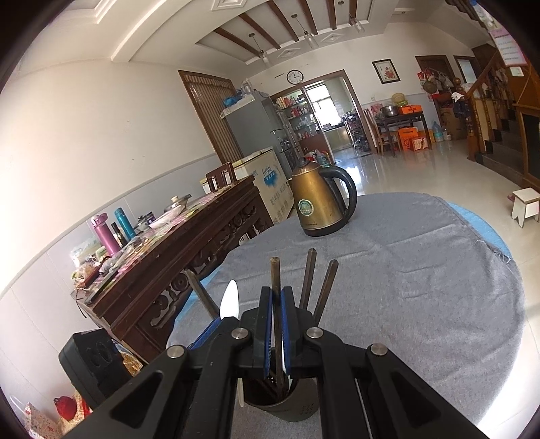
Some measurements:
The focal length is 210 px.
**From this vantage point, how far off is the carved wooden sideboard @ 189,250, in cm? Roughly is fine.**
66 cm from the camera.

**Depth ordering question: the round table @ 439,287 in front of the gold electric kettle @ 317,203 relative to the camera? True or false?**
true

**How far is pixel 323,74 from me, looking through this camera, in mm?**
Maybe 3348 mm.

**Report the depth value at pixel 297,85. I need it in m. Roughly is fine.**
Around 3.65 m.

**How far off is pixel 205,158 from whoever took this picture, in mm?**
I'd estimate 2338 mm.

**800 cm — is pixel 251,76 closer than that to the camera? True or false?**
true

